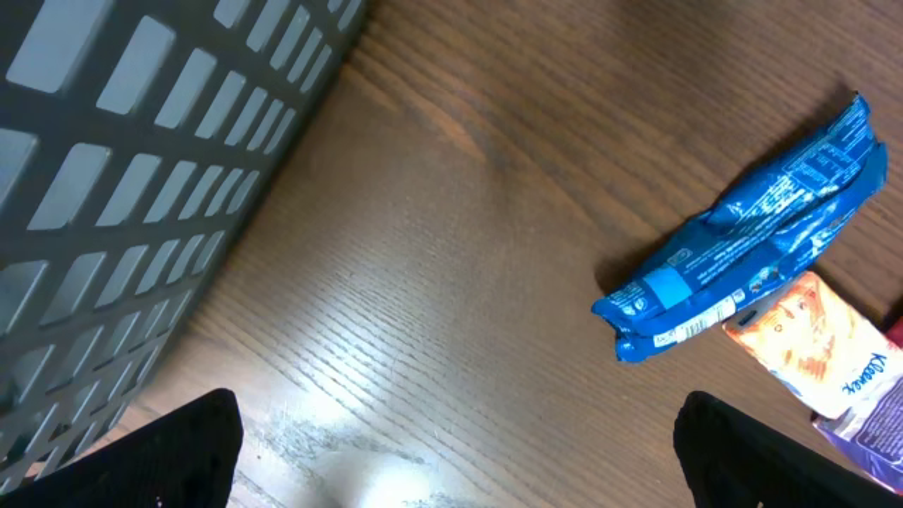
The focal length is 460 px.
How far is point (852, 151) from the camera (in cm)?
25.6
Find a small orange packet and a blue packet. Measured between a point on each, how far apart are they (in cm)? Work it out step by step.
Small orange packet: pixel (800, 330), depth ≈ 25.1 cm
Blue packet: pixel (754, 240), depth ≈ 25.6 cm
Difference across the image ≈ 5.5 cm
Depth difference = 25.6 - 25.1 = 0.5 cm
Straight-line distance = √(difference across the image² + depth difference²) = √(5.5² + 0.5²) = 5.5 cm
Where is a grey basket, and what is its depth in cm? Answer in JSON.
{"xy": [161, 91], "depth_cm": 13.2}
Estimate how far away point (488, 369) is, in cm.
29.0
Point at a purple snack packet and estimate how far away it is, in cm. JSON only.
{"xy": [864, 432], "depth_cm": 25.3}
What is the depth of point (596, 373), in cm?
28.7
